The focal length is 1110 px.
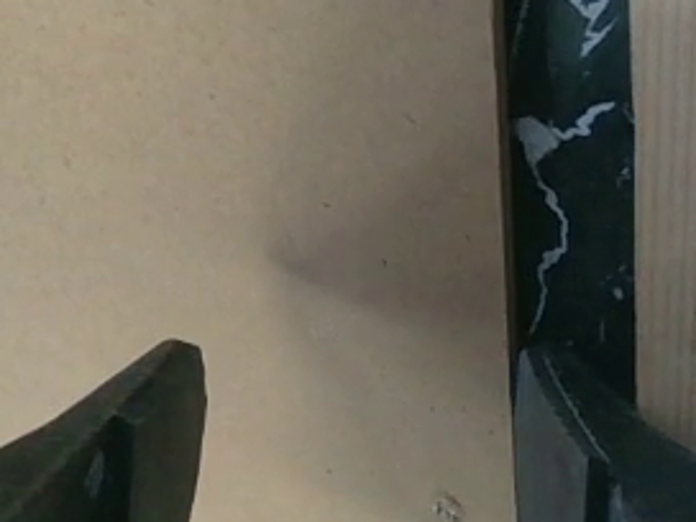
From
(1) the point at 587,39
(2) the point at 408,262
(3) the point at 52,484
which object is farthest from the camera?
(2) the point at 408,262

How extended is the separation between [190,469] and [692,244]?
69 mm

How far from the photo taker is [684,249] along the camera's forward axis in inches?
4.39

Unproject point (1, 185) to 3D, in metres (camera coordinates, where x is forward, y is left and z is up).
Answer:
(0.206, 0.063, 0.014)

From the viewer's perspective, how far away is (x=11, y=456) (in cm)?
10.3

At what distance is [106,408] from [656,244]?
0.06 meters

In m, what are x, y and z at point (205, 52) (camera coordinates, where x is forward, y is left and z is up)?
(0.156, 0.020, 0.029)

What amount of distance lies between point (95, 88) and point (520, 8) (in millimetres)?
77

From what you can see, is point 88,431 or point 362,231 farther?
point 362,231

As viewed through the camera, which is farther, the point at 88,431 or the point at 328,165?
the point at 328,165

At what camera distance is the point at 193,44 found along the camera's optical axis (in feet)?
0.51

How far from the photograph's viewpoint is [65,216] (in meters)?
0.20

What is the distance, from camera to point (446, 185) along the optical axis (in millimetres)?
140

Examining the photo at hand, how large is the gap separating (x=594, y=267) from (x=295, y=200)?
0.04 m

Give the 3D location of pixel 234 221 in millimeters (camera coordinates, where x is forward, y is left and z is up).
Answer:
(169, 17, 6)

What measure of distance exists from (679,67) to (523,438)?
0.05 m

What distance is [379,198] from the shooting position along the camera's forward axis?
5.83 inches

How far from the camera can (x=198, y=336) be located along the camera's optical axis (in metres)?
0.19

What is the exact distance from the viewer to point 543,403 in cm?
11.7

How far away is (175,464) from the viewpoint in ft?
0.43

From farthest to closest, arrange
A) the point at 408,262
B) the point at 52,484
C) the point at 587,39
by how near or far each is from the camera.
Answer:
the point at 408,262
the point at 587,39
the point at 52,484

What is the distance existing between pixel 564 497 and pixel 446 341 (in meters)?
0.05

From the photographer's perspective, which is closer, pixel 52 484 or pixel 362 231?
pixel 52 484
